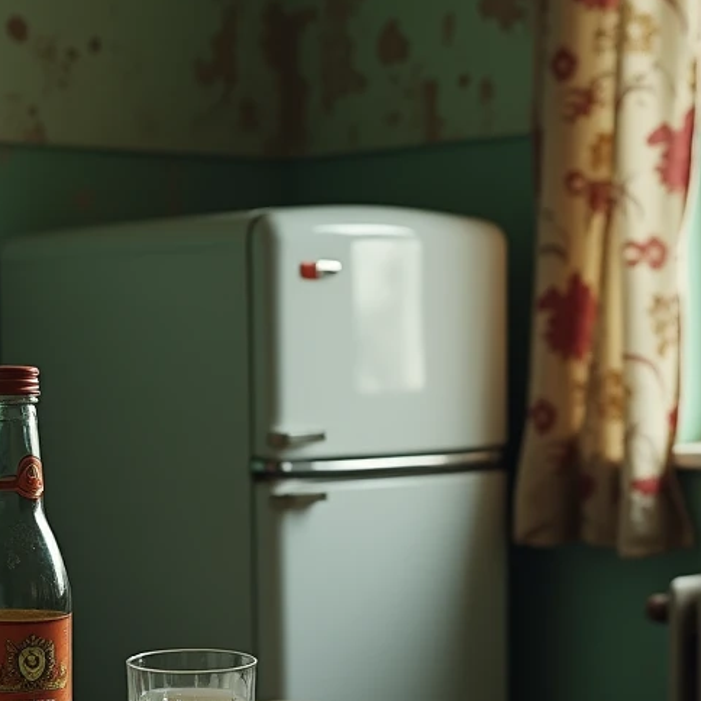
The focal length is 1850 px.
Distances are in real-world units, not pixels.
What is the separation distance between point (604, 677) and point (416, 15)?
1.38 meters

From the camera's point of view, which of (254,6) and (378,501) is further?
(254,6)

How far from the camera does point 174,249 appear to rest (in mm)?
3195

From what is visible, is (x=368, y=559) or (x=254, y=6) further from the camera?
(x=254, y=6)

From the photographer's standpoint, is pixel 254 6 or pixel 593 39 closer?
pixel 593 39

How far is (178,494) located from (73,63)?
99 cm

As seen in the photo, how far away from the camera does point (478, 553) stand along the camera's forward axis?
132 inches

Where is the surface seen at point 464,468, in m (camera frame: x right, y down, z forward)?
(0.20, 0.21, 3.34)

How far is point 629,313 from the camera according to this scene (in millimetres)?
3204

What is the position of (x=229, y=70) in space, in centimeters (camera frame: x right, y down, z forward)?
(-26, -59, 398)

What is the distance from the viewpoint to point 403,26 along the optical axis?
3827mm

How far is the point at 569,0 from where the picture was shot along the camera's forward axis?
332 centimetres

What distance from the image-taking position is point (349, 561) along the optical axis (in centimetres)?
312

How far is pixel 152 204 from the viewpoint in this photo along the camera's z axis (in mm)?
3852

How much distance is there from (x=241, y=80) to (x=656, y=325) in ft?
4.01

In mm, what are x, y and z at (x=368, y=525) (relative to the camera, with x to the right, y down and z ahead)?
(31, 298, 3150)

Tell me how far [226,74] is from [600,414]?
48.1 inches

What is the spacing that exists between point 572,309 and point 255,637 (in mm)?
812

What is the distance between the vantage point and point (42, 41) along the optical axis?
3.64m

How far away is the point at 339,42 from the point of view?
397 centimetres

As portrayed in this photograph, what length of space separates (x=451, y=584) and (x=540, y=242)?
2.06 feet
